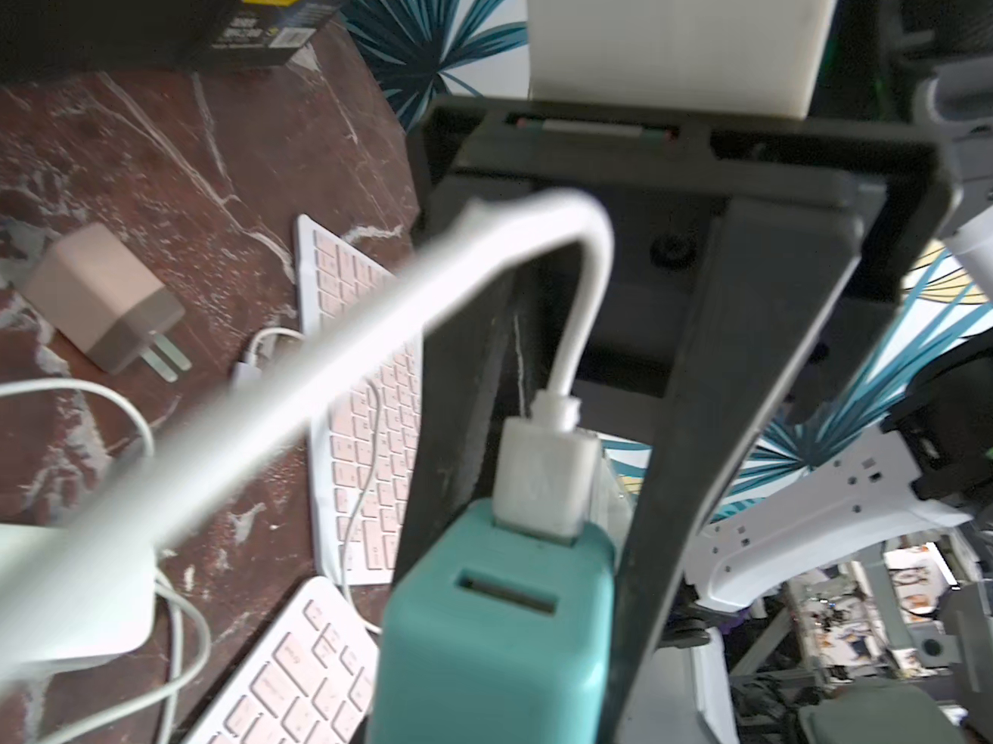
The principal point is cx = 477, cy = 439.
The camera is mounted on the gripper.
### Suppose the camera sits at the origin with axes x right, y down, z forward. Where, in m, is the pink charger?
(-0.147, -0.054, 0.200)

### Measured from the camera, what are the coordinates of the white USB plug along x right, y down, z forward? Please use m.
(0.009, 0.005, 0.077)

